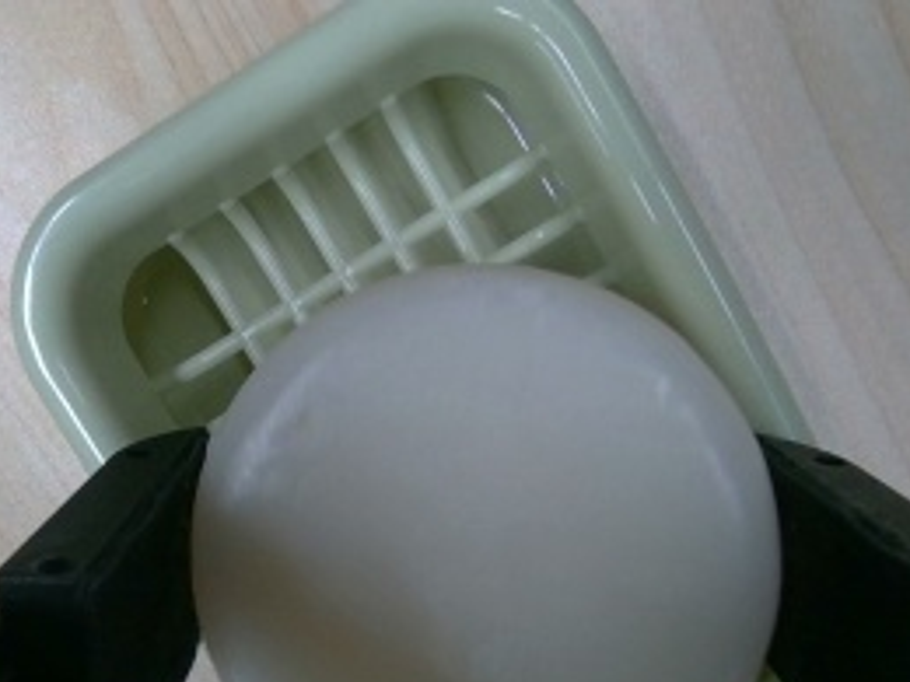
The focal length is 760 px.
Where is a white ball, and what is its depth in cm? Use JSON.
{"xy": [484, 519], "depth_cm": 7.3}
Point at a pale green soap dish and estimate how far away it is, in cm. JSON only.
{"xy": [428, 138], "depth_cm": 10.8}
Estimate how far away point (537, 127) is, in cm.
10.0
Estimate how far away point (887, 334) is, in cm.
12.5
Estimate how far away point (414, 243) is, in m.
0.109
